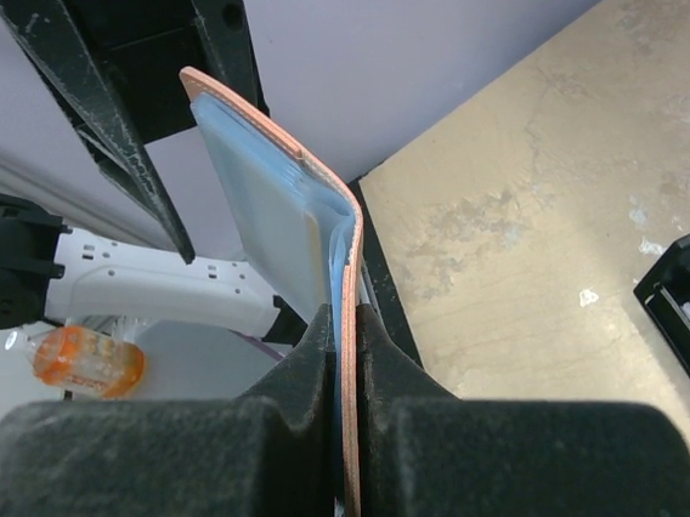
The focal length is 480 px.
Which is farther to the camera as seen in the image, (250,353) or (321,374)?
(250,353)

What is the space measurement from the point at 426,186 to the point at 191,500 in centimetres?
62.6

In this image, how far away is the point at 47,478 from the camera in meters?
0.031

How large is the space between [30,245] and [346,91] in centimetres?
43.1

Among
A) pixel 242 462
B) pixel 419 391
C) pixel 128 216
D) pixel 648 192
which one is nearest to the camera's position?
pixel 242 462

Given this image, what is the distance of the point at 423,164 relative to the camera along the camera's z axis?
2.152 ft

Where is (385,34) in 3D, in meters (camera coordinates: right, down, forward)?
(0.051, -0.282, 0.598)

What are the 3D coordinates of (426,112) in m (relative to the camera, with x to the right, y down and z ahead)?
(0.118, -0.211, 0.688)

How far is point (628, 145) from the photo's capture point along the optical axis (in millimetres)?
481

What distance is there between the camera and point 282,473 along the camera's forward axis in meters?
0.045

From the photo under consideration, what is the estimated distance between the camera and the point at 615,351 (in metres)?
0.406

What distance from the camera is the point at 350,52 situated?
60.9cm

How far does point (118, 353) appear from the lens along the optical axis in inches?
31.79

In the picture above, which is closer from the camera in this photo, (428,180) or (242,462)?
(242,462)

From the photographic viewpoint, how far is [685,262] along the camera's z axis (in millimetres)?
350

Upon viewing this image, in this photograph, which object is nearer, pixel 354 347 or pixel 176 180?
pixel 354 347

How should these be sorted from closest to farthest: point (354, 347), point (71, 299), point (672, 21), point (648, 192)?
point (354, 347) → point (71, 299) → point (648, 192) → point (672, 21)

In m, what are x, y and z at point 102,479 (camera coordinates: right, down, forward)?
(-0.016, 0.015, 0.031)

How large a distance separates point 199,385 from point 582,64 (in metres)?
0.687

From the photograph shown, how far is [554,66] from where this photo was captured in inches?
23.10

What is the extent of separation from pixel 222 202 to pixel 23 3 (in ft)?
2.001

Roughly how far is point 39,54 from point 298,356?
0.472 feet

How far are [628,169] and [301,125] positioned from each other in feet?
1.366
